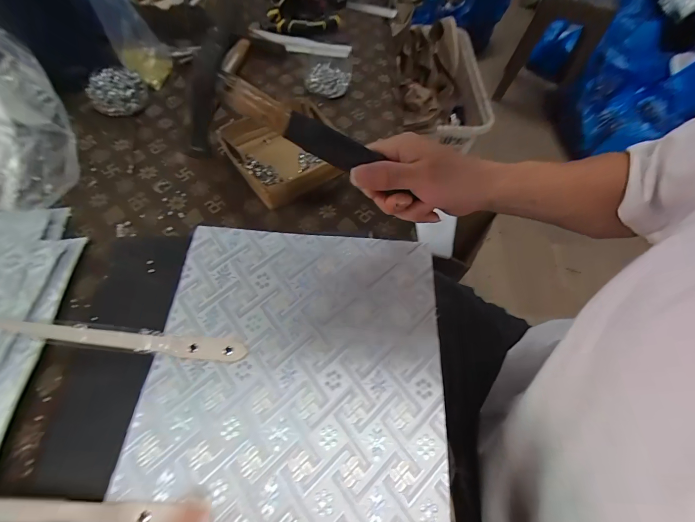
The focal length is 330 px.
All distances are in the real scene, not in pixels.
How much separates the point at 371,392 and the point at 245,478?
0.413ft

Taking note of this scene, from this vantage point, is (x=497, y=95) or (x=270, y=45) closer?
(x=270, y=45)

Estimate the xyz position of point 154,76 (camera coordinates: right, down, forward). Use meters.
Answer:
(-0.291, -0.277, 0.489)

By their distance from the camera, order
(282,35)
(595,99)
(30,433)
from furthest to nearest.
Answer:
(595,99), (282,35), (30,433)

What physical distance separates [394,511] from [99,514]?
226 mm

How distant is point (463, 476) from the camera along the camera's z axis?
40.9 cm

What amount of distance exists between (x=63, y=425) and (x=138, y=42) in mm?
524

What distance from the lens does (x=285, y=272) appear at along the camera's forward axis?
1.156 feet

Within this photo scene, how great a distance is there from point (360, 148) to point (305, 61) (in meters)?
0.362

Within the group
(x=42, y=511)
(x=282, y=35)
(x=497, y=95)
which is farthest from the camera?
(x=497, y=95)

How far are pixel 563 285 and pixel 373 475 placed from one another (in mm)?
1149

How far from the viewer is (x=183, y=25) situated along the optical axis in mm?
574

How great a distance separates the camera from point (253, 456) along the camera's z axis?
27.5 centimetres

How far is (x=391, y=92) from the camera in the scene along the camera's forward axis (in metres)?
0.528

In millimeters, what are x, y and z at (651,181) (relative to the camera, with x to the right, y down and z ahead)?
(276, -72, 294)

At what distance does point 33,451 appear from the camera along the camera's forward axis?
0.277m

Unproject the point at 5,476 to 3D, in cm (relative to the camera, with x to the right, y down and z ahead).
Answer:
(-27.8, 17.5, 26.4)

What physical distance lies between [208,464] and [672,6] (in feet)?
7.917

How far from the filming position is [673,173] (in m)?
0.278

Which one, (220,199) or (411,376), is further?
(220,199)

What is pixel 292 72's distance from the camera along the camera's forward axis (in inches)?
20.89

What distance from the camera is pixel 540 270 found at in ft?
3.770

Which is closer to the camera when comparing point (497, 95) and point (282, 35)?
point (282, 35)
